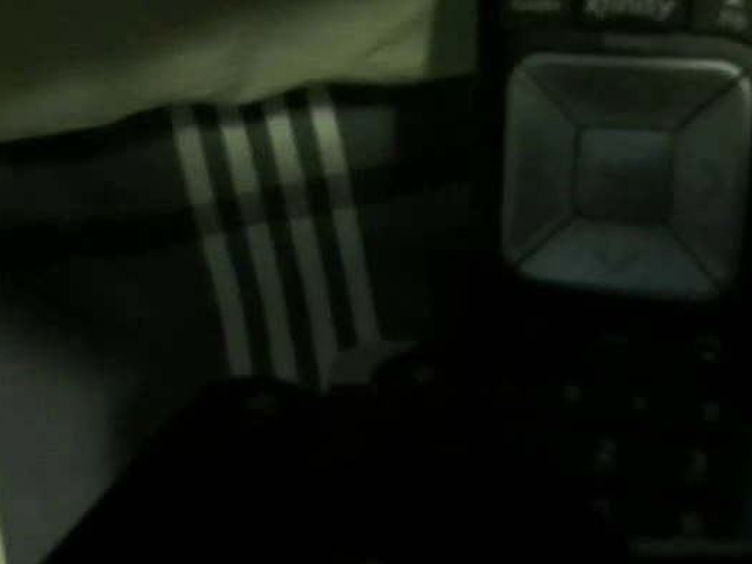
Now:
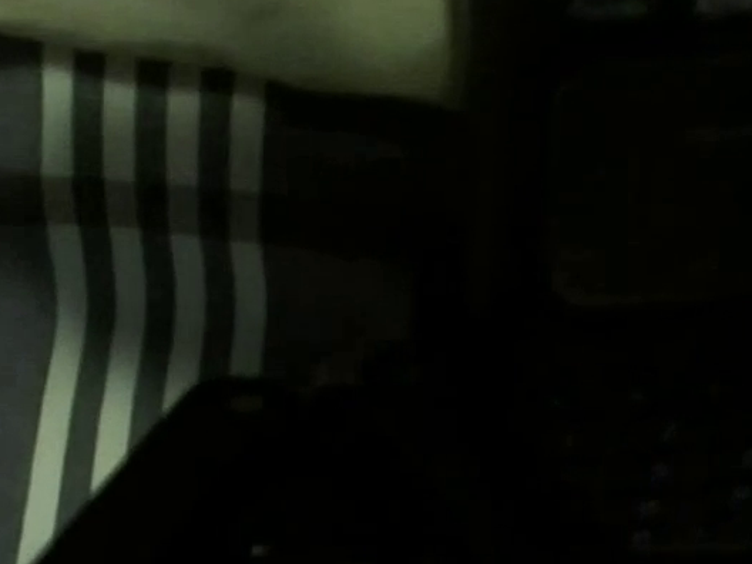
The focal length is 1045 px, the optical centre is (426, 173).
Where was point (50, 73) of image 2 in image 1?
[180, 132]
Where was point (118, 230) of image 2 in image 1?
[252, 228]
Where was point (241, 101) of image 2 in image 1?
[318, 112]
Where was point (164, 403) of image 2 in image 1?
[324, 333]
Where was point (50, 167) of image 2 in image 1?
[196, 197]
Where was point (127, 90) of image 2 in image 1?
[238, 128]
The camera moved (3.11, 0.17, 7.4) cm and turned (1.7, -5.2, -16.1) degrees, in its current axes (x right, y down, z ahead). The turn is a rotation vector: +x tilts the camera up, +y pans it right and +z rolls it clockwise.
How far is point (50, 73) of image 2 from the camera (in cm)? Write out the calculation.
In image 1: (180, 132)
Lens distortion: small
Without the rotation = (180, 132) rotated by (-1.7, 5.2, 16.1) degrees = (294, 111)
Disparity in x = 294 − 50 = 244 px
Pixels from centre = 294 − 426 = -132 px
Depth = (focal length × move right − pixels from centre × move ahead) / disparity = (1045 × 3.11 − (-132) × 7.4) / 244 = (3249.95 − (-976.8)) / 244 = 4226.75 / 244 = 17.3 cm
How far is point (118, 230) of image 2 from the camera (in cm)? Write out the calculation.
In image 1: (252, 228)
Lens distortion: small
Without the rotation = (252, 228) rotated by (-1.7, 5.2, 16.1) degrees = (334, 221)
Disparity in x = 334 − 118 = 216 px
Pixels from centre = 334 − 426 = -92 px
Depth = (focal length × move right − pixels from centre × move ahead) / disparity = (1045 × 3.11 − (-92) × 7.4) / 216 = (3249.95 − (-680.8)) / 216 = 3930.75 / 216 = 18.2 cm
